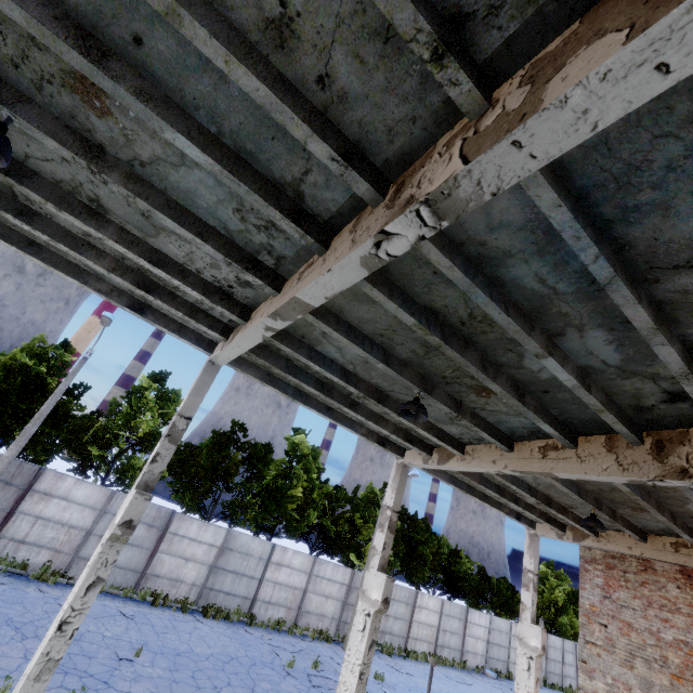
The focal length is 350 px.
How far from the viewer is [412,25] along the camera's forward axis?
2242mm

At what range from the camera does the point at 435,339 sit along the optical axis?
491 centimetres

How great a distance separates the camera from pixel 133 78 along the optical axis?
321 cm

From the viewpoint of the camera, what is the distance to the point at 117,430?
762 inches

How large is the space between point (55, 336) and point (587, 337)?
3866 inches

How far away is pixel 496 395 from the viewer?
247 inches

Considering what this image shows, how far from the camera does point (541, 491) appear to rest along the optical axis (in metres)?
9.87

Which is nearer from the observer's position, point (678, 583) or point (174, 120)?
point (174, 120)

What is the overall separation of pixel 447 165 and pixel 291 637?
23.5 metres

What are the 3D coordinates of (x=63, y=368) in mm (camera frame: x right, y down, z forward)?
(-22562, 1769, 27609)

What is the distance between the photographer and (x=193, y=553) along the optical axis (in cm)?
1770

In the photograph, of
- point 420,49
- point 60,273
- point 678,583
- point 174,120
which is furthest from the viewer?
point 678,583

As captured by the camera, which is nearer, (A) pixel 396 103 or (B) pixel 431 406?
(A) pixel 396 103

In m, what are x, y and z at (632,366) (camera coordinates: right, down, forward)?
(3.88, 0.27, 4.70)

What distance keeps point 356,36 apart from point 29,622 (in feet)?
56.1

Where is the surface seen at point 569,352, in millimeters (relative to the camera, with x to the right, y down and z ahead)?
(3091, 83, 4812)

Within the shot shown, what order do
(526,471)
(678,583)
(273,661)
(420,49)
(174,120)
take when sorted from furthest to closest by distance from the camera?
(273,661)
(678,583)
(526,471)
(174,120)
(420,49)

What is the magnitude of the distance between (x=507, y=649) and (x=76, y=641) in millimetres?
32725

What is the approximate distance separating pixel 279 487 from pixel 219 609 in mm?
6863

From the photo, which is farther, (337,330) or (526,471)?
(526,471)

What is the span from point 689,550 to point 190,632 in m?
17.8

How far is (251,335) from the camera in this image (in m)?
5.66

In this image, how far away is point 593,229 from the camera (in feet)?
10.5
